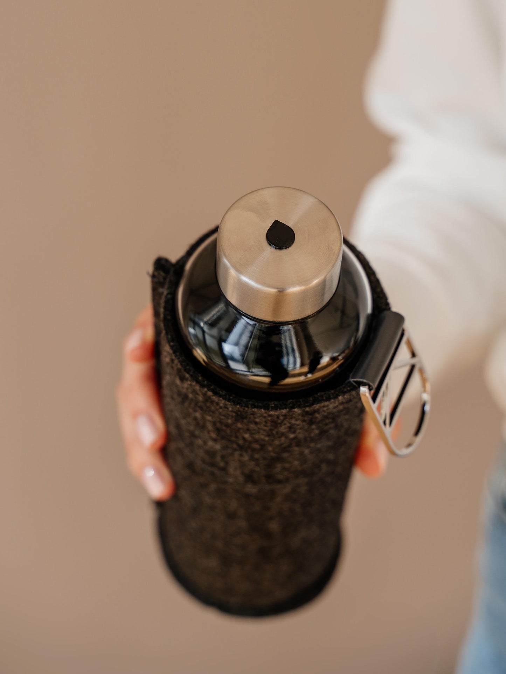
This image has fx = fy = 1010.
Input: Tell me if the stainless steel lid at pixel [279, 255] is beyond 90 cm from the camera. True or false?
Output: False
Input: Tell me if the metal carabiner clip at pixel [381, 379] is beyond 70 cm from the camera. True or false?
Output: False
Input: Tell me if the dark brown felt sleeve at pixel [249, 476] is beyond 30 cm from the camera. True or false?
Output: True
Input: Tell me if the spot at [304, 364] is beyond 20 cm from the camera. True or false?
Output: True
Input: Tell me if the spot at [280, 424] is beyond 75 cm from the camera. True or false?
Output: False
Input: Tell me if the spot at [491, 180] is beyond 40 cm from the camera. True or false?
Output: True
